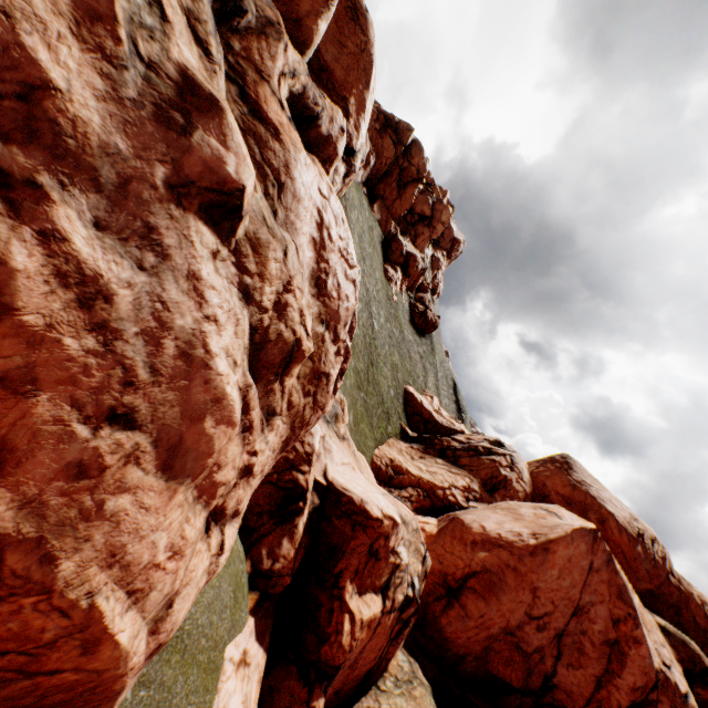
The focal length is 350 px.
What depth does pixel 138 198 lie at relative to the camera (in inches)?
108

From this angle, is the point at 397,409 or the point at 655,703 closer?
the point at 655,703

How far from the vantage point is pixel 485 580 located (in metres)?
19.2

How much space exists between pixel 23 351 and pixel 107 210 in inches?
44.8

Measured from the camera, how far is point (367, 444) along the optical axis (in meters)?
33.4

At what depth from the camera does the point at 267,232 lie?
4.07m

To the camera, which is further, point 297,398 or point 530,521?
point 530,521

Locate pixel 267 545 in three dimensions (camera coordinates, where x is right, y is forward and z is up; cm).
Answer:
(-238, 971, -527)

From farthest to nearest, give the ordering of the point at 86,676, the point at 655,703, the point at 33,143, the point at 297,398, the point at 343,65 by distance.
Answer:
the point at 655,703, the point at 343,65, the point at 297,398, the point at 86,676, the point at 33,143

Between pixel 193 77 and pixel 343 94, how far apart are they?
5.96 meters

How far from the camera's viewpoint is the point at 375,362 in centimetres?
4069

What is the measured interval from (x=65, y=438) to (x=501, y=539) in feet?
77.1

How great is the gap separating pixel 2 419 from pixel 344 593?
11.3 m

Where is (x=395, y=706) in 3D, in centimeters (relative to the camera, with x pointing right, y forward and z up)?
(150, 1280, -1274)

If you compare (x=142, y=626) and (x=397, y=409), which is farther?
(x=397, y=409)

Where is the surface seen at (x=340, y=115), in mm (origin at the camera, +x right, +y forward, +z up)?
(-239, 6117, 4120)

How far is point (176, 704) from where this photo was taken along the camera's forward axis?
5852 millimetres

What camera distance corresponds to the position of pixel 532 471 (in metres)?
36.6

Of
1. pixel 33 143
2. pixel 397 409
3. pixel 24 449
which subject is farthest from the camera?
pixel 397 409

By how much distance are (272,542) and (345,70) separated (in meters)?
11.8

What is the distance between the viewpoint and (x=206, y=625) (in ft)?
22.2

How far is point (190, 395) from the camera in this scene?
338cm

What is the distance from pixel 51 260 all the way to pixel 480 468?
37141 mm
